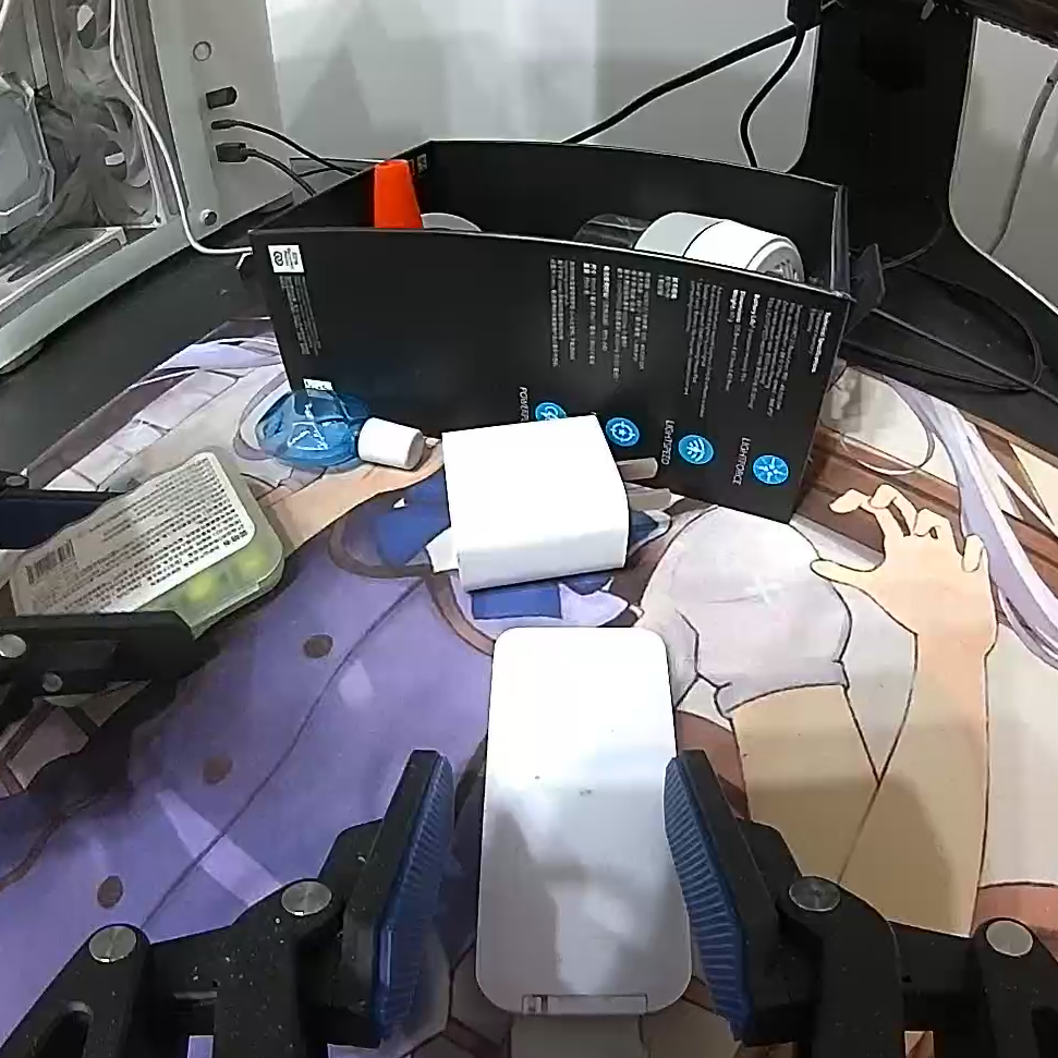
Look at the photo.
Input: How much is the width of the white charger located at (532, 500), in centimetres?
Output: 4.2 centimetres
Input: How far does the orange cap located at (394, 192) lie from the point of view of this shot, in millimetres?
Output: 164 millimetres
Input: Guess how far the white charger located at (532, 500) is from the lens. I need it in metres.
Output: 0.156 metres
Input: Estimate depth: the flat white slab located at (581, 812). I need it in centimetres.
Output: 12.8 centimetres
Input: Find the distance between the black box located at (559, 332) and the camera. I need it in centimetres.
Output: 16.5 centimetres
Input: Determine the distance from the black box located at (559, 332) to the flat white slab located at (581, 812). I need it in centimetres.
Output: 11.9 centimetres
